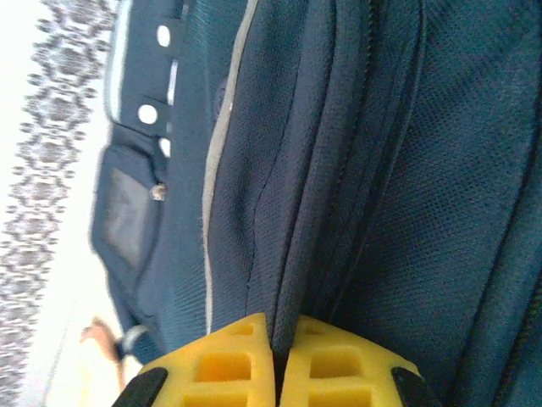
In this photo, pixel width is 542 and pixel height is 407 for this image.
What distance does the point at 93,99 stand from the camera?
41.8cm

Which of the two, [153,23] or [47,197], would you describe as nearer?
[153,23]

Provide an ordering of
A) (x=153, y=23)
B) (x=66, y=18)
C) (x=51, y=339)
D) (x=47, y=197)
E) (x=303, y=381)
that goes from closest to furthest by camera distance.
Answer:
(x=303, y=381) < (x=153, y=23) < (x=66, y=18) < (x=47, y=197) < (x=51, y=339)

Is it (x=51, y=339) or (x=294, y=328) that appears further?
(x=51, y=339)

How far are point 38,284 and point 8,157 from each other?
234 millimetres

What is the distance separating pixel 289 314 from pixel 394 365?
23 millimetres

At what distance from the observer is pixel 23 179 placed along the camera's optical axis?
42.1cm

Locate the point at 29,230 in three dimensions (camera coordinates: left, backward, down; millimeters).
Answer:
(342, -466, 33)

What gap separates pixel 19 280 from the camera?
0.50 m

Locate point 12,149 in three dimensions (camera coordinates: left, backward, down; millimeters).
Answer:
(309, -393, -69)

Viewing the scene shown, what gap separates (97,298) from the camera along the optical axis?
50.2 centimetres

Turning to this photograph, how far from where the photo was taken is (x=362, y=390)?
58mm

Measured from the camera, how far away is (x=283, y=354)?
69 millimetres

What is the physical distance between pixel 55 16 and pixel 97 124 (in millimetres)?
130

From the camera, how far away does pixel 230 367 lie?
0.235 ft

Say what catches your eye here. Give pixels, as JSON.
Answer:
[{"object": "navy fabric", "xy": [312, 280]}]

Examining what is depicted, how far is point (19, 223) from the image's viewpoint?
452 millimetres

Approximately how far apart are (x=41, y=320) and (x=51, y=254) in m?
0.15
